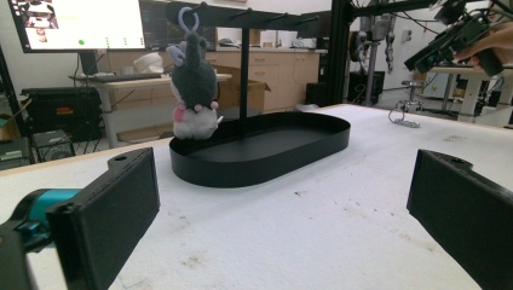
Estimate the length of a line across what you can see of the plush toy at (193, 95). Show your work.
Physical size ≈ 12.6 cm
Edges: (189, 32), (197, 138)
Size in pixels = √((197 - 189)² + (138 - 32)²) = 106 px
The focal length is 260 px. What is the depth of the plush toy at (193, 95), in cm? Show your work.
Distance = focal length × physical size / size in pixels = 260 × 12.6 / 106 = 30.9 cm
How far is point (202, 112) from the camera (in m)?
0.328
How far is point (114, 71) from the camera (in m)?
1.750
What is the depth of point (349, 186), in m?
0.277
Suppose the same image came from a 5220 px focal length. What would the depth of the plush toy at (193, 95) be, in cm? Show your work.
Distance = focal length × physical size / size in pixels = 5220 × 12.6 / 106 = 620.5 cm
